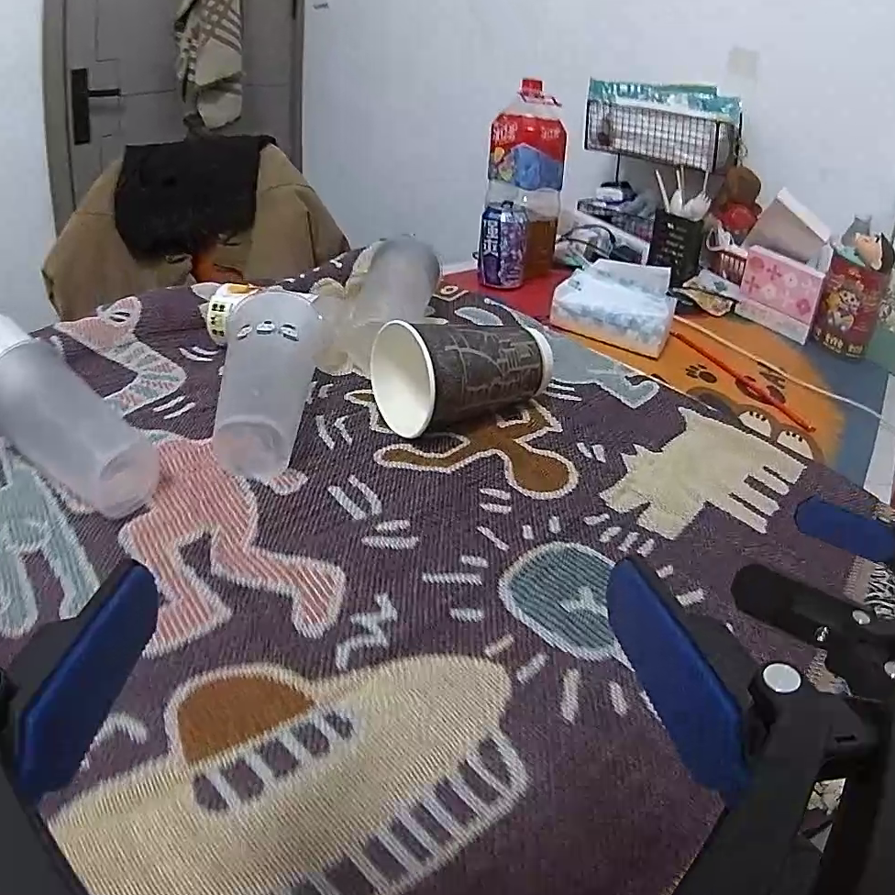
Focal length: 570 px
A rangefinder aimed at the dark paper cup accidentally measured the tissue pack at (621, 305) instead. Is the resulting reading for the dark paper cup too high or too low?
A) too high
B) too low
A) too high
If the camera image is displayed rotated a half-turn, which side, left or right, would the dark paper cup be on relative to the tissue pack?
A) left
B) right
B) right
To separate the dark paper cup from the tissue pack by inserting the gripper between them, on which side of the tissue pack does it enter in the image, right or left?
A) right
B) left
B) left
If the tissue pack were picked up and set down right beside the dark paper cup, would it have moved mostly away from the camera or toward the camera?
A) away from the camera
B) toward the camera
B) toward the camera
